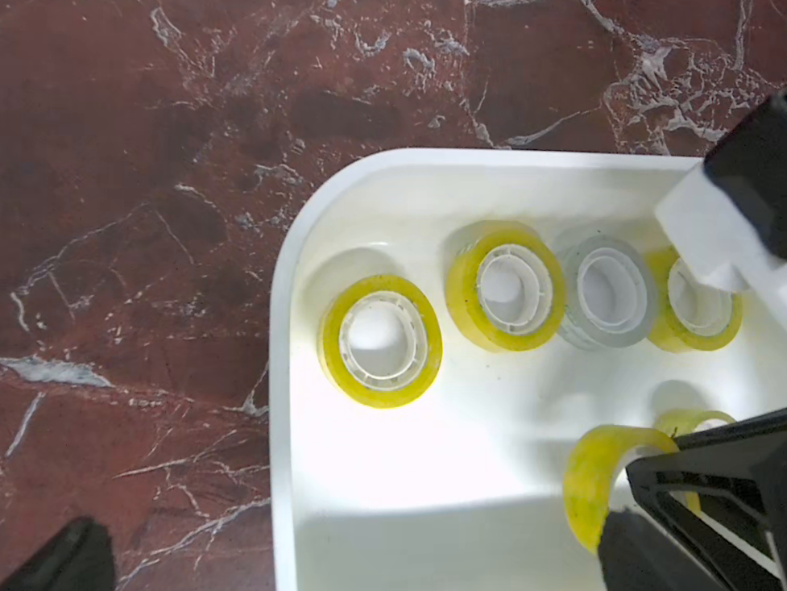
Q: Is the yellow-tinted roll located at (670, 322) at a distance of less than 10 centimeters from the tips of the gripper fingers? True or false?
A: False.
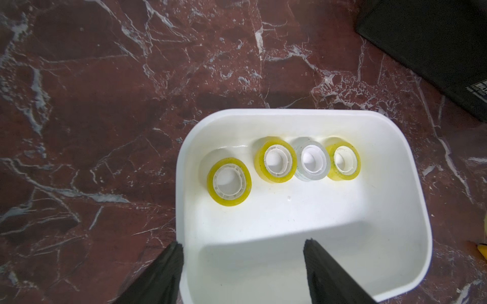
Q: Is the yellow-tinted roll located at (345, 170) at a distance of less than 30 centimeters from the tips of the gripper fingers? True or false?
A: True.
